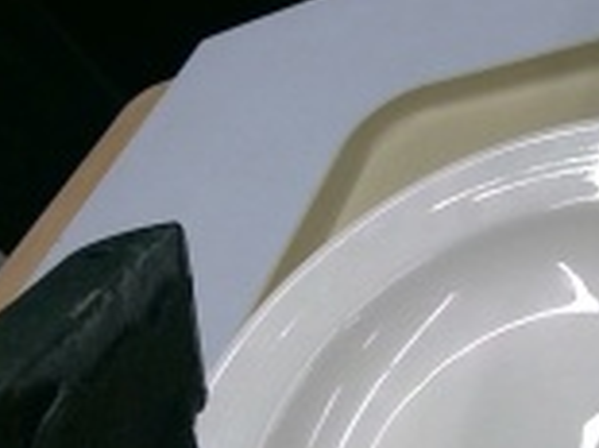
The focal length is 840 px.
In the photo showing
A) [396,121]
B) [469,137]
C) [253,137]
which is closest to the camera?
[469,137]

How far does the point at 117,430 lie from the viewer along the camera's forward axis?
8.7cm

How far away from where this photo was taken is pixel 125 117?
2.251ft

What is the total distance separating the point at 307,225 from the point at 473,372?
130 mm

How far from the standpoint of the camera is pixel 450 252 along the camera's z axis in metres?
0.252

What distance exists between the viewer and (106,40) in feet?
4.924

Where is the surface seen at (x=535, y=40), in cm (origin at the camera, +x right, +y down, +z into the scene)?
(10.7, -8.4, 37.7)

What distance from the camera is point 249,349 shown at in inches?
10.36

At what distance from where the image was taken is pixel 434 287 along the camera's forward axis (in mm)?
253

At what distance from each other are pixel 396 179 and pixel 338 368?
0.404ft

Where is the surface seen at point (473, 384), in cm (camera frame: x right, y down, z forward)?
(4.9, 4.6, 23.2)

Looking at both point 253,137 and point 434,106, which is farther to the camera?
point 253,137

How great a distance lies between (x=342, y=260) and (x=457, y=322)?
1.73 inches

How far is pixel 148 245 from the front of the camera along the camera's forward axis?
3.92 inches

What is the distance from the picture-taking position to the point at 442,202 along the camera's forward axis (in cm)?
26.2

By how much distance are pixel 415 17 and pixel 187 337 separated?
398mm

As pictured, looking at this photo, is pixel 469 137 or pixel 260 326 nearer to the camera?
pixel 260 326

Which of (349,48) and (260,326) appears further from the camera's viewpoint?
(349,48)

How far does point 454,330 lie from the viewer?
0.247 meters

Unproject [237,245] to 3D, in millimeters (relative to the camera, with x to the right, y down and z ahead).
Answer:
(-26, 10, 396)

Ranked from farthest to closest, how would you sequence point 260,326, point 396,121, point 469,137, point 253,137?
point 253,137 > point 396,121 > point 469,137 > point 260,326

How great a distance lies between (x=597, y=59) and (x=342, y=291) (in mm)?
144

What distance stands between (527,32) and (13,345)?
347 millimetres
